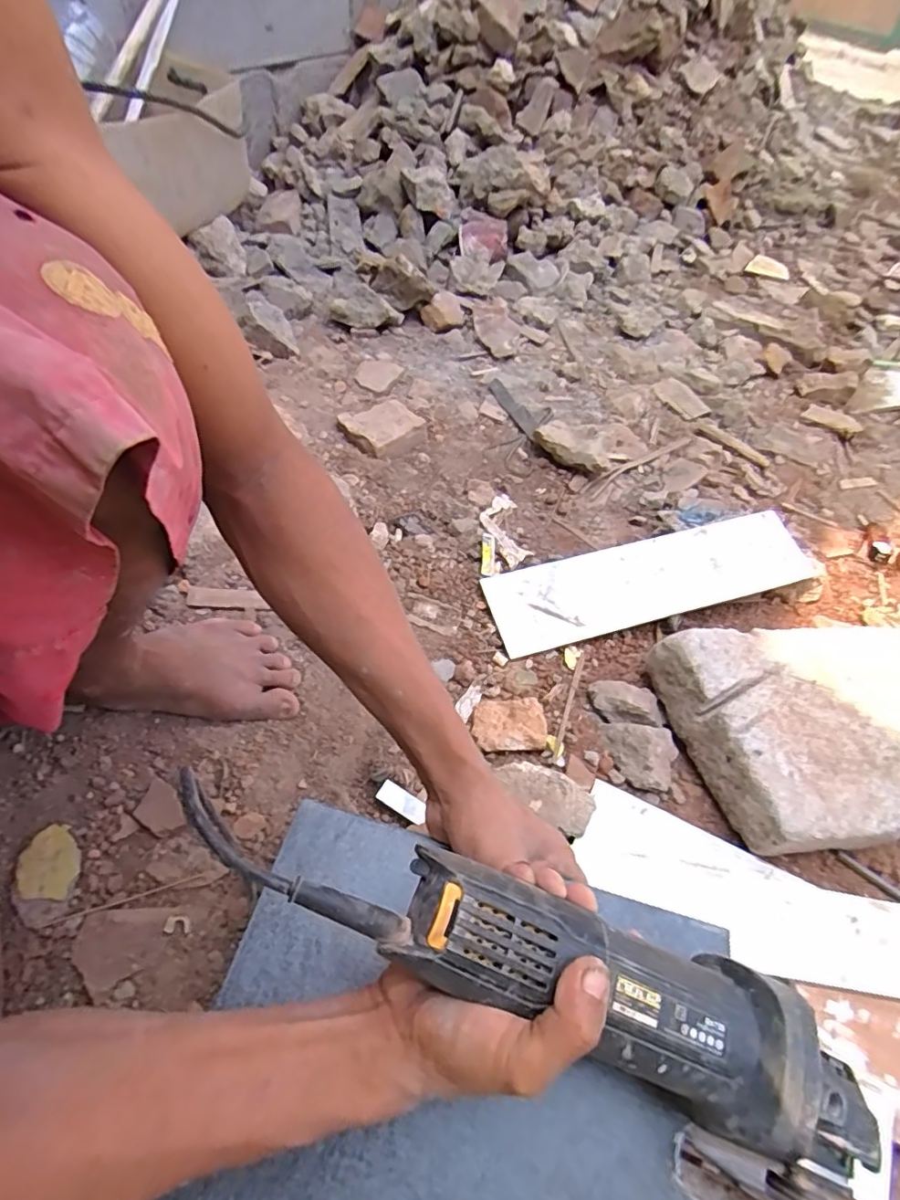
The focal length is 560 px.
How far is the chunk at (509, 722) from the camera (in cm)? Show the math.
Endpoints: (471, 725), (547, 725)
Real size ≈ 7.2 cm
Size in the image = 547 - 471 = 76 px
Distance from the camera = focal length * real size / size in the image = 560 * 7.2 / 76 = 53.1 cm
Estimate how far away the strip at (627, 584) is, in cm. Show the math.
Endpoints: (493, 622), (799, 546)
Real size ≈ 35.9 cm
Size in the image = sqrt((799 - 493)^2 + (622 - 546)^2) = 315 px
Distance from the camera = focal length * real size / size in the image = 560 * 35.9 / 315 = 63.8 cm
